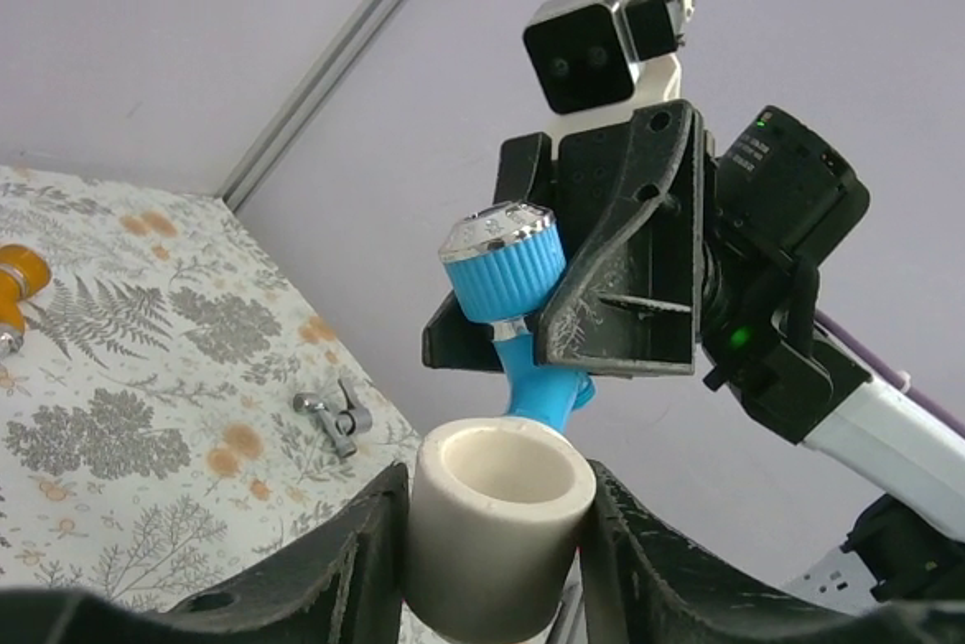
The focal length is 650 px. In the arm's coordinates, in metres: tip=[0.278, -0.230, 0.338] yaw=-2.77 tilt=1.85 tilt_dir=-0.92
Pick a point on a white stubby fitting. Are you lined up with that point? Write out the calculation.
White stubby fitting: at (491, 526)
Where the gripper would land if lowered vertically: (495, 482)
Offset right in the picture ≈ -0.011 m
Offset up in the picture ≈ -0.037 m
Picture right, in the arm's axes = (cos(yaw), sin(yaw)) = (cos(-2.77), sin(-2.77)) = (-0.932, -0.363)
Picture up, in the arm's axes = (-sin(yaw), cos(yaw)) = (0.363, -0.932)
Move = offset right * picture right + offset up * picture up = -0.011 * (-0.932, -0.363) + (-0.037) * (0.363, -0.932) = (-0.003, 0.038) m
New position = tip + move = (0.278, -0.230) + (-0.003, 0.038) = (0.275, -0.192) m
Length of the move = sqrt((-0.003)^2 + 0.038^2) = 0.038 m
Lined up (within 0.02 m)? 0.038 >= 0.02, so no
